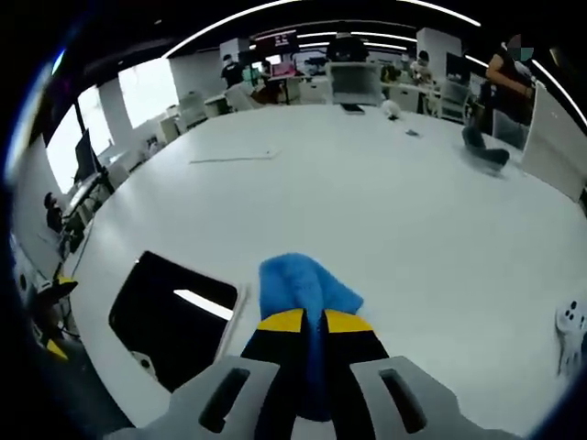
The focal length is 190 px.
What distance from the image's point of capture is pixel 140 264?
0.775 ft

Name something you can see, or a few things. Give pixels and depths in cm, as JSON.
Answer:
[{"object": "soft blue cloth", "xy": [304, 284], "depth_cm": 12.1}]

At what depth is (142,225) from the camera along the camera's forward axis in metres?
0.32

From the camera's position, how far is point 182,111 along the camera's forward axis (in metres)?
2.56

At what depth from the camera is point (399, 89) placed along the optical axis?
183.4cm

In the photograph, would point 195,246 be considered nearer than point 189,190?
Yes

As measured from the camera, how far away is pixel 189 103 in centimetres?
261.9

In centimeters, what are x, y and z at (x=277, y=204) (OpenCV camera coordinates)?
(-4.4, -3.2, 30.6)

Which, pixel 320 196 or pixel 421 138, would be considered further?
pixel 421 138

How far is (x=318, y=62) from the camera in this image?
445.3 cm

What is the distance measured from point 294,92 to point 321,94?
687 millimetres

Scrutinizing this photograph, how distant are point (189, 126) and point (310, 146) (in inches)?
137.66

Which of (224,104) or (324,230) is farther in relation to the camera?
(224,104)

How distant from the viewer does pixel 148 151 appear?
324.0 centimetres

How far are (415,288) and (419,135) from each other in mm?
536

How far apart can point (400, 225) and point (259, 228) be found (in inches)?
7.92

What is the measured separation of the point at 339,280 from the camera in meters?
0.21

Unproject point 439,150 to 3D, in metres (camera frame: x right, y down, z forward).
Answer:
(0.375, -0.206, 0.417)
